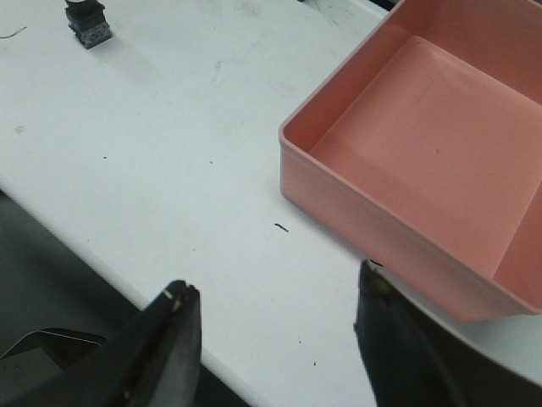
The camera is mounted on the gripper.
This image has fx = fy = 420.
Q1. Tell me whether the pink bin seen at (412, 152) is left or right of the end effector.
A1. Hmm, right.

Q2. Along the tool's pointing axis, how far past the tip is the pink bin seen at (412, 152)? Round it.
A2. Roughly 35 cm ahead of the tips.

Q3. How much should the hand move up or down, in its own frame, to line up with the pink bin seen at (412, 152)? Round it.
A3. It's 5 cm down.

